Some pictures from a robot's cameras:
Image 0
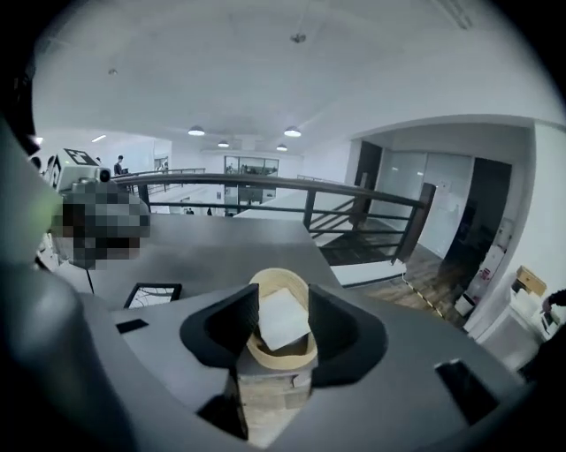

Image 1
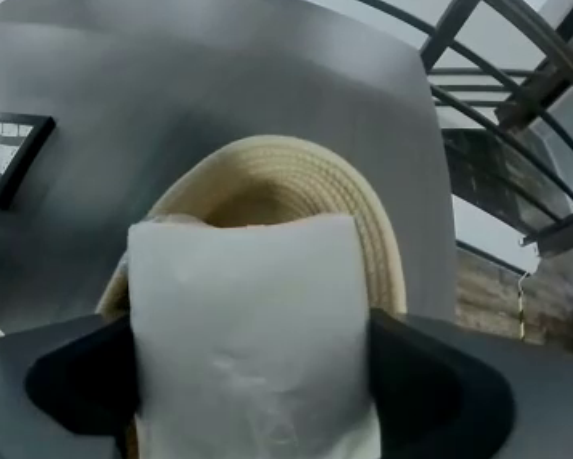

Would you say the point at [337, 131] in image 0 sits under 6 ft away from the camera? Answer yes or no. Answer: no
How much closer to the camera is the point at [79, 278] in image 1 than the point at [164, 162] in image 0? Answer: 14.3 ft
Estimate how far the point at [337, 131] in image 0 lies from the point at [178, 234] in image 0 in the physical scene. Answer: 13.8 ft
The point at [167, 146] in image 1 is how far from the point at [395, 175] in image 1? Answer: 0.9 ft
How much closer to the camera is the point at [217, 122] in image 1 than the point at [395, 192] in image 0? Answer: 10.3 ft
